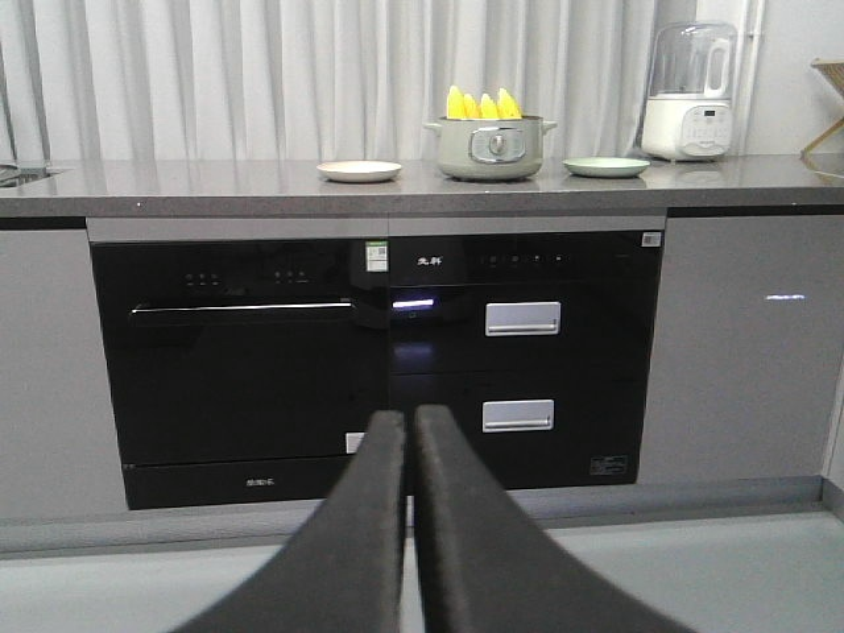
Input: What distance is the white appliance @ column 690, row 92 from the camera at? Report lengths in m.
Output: ~1.780 m
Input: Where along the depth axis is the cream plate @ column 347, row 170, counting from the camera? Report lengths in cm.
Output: ~155.1 cm
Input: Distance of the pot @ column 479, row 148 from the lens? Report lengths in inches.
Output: ~54.4 in
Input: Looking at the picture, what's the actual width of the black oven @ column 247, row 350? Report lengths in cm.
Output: ~56.9 cm
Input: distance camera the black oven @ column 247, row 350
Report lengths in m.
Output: ~1.365 m
